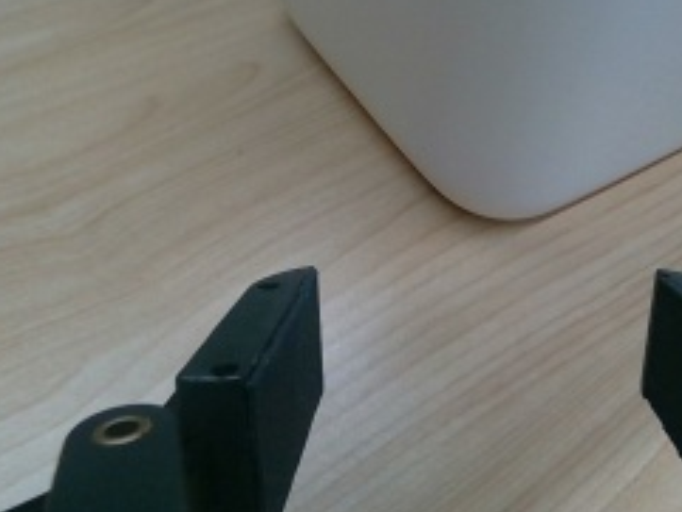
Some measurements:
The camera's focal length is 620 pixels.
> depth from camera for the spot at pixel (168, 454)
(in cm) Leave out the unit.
6.5
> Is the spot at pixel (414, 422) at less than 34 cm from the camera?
yes
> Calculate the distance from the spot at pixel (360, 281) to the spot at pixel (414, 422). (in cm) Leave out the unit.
5.0
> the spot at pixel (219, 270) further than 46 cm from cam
no
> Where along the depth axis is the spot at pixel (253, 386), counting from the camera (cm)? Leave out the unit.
7.1
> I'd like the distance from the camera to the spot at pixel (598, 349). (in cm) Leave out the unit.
18.7
